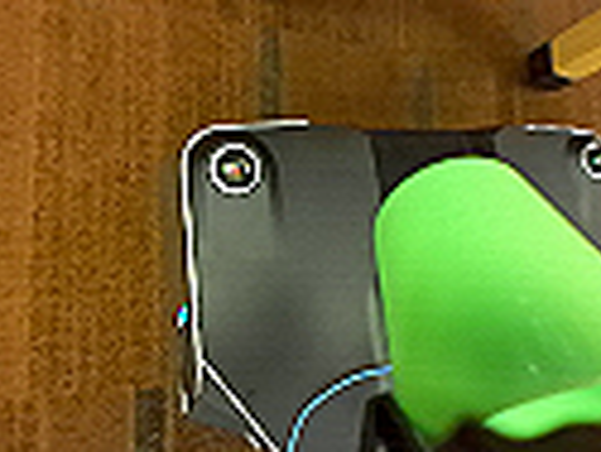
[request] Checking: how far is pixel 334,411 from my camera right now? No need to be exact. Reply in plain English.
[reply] That's 444 millimetres.
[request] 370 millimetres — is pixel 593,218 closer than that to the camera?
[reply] no
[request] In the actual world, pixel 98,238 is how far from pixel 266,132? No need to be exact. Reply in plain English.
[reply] Best guess: 365 millimetres.
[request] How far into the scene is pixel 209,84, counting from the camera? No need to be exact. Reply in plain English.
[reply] Around 769 millimetres.
